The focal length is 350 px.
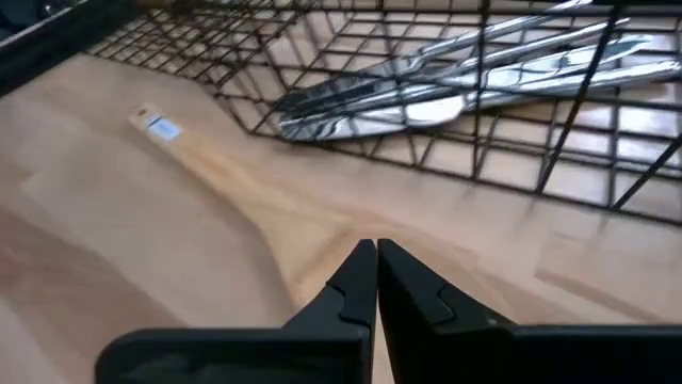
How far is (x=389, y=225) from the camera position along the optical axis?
0.17 meters

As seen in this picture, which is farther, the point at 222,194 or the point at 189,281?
the point at 222,194

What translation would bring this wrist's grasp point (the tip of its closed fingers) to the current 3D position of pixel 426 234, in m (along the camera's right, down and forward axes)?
(0.025, 0.001, 0.051)

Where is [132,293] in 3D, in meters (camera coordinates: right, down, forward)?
(-0.108, 0.051, 0.171)

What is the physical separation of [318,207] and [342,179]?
2.2 centimetres

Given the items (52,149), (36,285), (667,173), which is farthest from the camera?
(52,149)

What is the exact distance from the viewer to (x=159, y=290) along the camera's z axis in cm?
16.9

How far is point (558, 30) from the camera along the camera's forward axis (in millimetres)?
236

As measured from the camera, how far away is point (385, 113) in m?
0.21

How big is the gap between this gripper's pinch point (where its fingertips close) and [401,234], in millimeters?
56

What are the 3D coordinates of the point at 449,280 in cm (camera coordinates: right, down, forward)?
(4.2, 3.7, 14.5)

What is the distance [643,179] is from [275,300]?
0.17 meters

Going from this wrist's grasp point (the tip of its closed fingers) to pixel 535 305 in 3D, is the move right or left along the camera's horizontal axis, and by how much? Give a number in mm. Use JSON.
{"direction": "right", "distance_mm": 61}

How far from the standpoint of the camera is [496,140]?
189 millimetres

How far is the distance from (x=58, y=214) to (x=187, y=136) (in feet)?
0.31

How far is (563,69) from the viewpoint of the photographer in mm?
200

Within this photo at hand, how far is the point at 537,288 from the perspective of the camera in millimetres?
135

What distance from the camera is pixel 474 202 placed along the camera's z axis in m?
0.17

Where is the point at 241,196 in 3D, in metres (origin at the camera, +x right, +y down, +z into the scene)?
(-0.062, 0.003, 0.200)

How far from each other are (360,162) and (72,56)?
404mm

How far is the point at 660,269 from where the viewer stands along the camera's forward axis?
0.13 m

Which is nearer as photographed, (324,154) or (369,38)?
(324,154)

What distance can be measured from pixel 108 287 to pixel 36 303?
0.04 metres

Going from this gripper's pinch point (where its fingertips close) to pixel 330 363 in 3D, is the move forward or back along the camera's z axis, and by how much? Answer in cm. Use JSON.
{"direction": "back", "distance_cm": 7.3}

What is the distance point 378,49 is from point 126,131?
0.687 feet

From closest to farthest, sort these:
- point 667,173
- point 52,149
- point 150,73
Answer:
point 667,173, point 52,149, point 150,73
